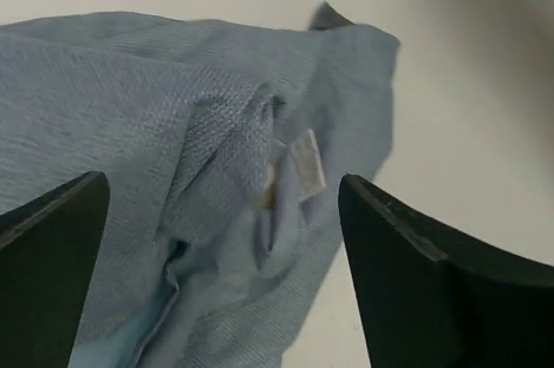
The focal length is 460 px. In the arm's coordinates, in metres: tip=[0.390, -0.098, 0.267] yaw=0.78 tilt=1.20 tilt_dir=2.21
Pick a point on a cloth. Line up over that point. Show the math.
Cloth: at (195, 111)
Spot straight below the gripper: (135, 222)
Gap right in the picture: about 0.020 m
Gap up in the picture: about 0.064 m
Picture right, in the arm's axes = (cos(yaw), sin(yaw)) = (cos(0.78), sin(0.78)) = (0.711, 0.703)
Picture up, in the arm's axes = (-sin(yaw), cos(yaw)) = (-0.703, 0.711)
Move = gap right * picture right + gap up * picture up = 0.020 * (0.711, 0.703) + 0.064 * (-0.703, 0.711) = (-0.031, 0.060) m
Goal = tip + move = (0.390, -0.098) + (-0.031, 0.060) = (0.359, -0.038) m
Length of the move = sqrt((-0.031)^2 + 0.060^2) = 0.068 m
Already lined up (within 0.02 m)? 0.068 >= 0.02, so no
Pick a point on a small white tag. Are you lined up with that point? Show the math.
Small white tag: at (306, 152)
Spot straight below the gripper: (135, 222)
Gap right in the picture: about 0.123 m
Gap up in the picture: about 0.055 m
Picture right, in the arm's axes = (cos(yaw), sin(yaw)) = (cos(0.78), sin(0.78)) = (0.711, 0.703)
Picture up, in the arm's axes = (-sin(yaw), cos(yaw)) = (-0.703, 0.711)
Move = gap right * picture right + gap up * picture up = 0.123 * (0.711, 0.703) + 0.055 * (-0.703, 0.711) = (0.049, 0.126) m
Goal = tip + move = (0.390, -0.098) + (0.049, 0.126) = (0.439, 0.028) m
Length of the move = sqrt(0.049^2 + 0.126^2) = 0.135 m
Lined up (within 0.02 m)? 0.135 >= 0.02, so no
